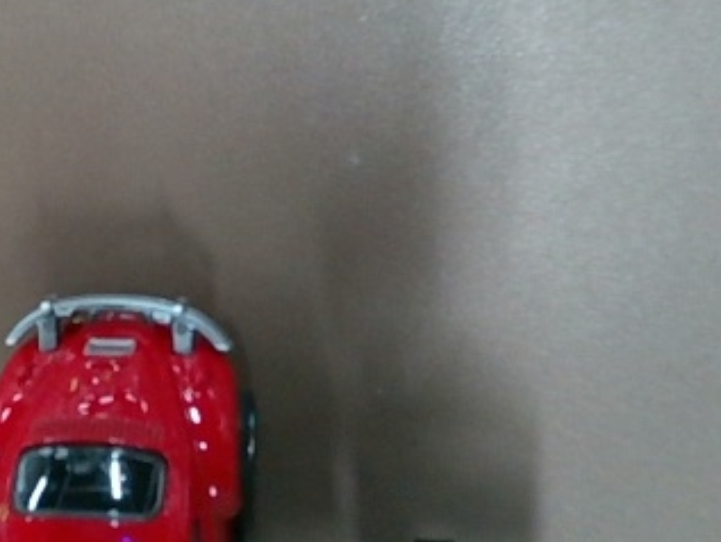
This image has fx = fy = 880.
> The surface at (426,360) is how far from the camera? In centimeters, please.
Approx. 16.1 cm.
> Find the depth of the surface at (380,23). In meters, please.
Approx. 0.148 m.
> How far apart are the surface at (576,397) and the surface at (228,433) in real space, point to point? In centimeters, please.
Approx. 6.3 cm.
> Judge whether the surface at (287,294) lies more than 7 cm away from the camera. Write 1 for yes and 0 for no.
1
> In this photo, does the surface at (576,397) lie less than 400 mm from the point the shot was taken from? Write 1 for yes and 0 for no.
1
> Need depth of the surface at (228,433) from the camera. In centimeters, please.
Approx. 14.1 cm.
